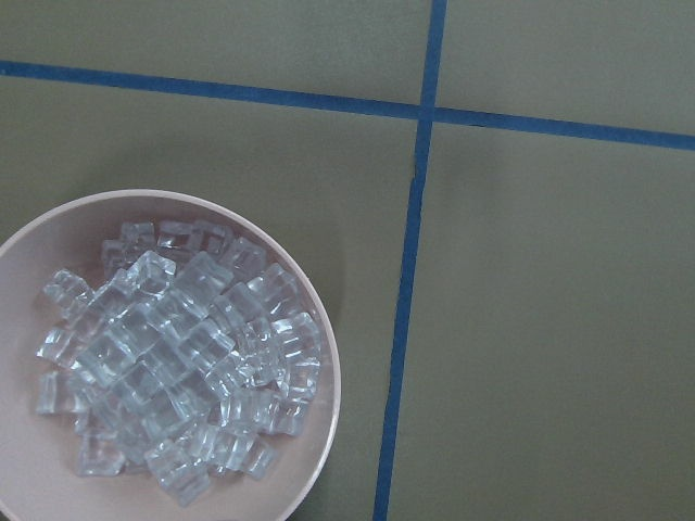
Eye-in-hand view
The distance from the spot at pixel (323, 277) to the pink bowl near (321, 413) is 99mm.
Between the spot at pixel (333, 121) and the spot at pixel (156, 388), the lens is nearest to the spot at pixel (156, 388).
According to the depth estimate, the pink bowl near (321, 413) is 290mm from the camera.
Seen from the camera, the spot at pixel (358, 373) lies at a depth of 358mm.
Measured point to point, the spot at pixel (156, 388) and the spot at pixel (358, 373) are 135mm apart.
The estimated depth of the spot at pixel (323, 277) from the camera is 354mm.
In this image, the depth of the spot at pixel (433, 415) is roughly 361mm.
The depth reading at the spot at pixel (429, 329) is 357mm.
